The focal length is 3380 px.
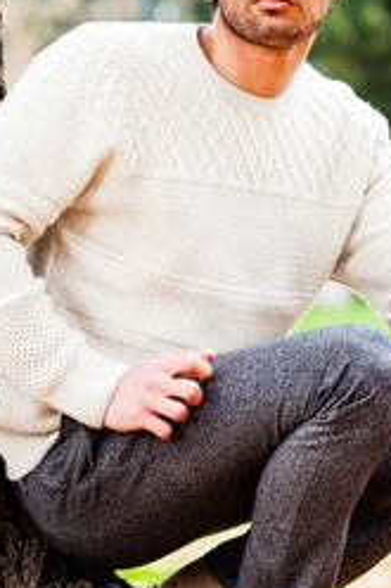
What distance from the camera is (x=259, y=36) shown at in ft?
22.1

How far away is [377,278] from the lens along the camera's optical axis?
723cm

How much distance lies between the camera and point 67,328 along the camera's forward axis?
636 cm

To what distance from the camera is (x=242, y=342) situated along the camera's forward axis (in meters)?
6.83

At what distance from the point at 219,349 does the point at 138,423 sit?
1.85ft

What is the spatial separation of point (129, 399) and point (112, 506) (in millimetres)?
297

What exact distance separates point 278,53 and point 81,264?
59 cm

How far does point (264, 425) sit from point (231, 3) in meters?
0.97

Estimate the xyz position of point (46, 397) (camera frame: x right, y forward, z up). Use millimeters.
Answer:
(-280, 6351, -194)

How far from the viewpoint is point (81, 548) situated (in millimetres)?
6668

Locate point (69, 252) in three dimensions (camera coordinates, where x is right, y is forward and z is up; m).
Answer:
(-0.25, 6.74, 0.08)

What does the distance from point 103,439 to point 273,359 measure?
0.40 m

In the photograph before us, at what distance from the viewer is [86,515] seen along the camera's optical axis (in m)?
6.52

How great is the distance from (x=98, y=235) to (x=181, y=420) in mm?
530

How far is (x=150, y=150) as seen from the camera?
6.62m

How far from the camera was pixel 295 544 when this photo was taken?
625 cm

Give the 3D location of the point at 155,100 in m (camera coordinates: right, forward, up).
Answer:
(-0.08, 6.67, 0.38)

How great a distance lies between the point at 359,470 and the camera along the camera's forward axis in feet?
20.5
